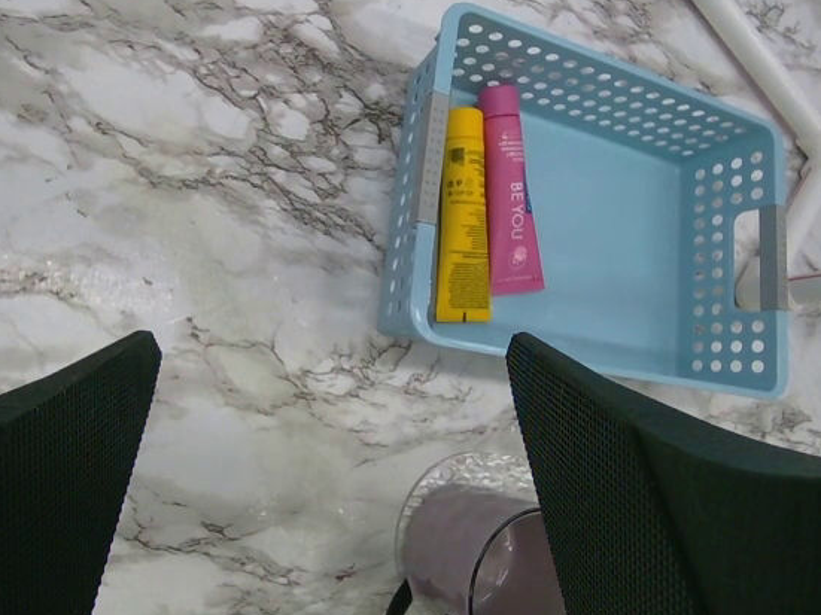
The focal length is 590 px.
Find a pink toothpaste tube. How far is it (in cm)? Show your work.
Location: (513, 239)
Edges: (503, 85), (517, 293)
Span in pixels = √((517 - 503)² + (293 - 85)²) = 208 px
Real span ≈ 15.0 cm
Distance = focal length · real span / span in pixels = 590 · 15.0 / 208 = 42.5 cm
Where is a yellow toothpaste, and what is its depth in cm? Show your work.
Location: (464, 234)
Edges: (462, 107), (462, 320)
Span in pixels = 320 - 107 = 213 px
Real span ≈ 14.9 cm
Distance = focal length · real span / span in pixels = 590 · 14.9 / 213 = 41.3 cm
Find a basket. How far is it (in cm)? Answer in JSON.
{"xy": [642, 167], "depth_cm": 49.8}
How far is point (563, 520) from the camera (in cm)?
11.1
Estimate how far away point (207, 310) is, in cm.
35.6
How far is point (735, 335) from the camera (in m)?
0.438
